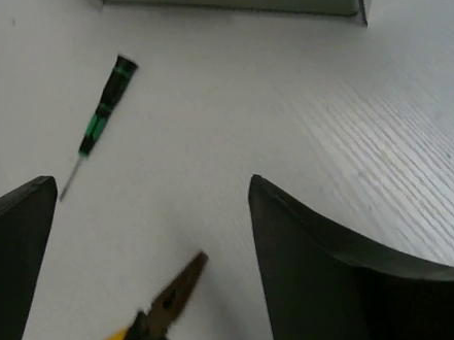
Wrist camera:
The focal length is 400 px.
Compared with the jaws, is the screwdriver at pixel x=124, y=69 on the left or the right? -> Left
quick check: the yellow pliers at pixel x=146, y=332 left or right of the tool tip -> Left
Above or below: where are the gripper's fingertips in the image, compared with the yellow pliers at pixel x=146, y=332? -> Above
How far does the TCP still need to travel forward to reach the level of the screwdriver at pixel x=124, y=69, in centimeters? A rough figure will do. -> 20 centimeters
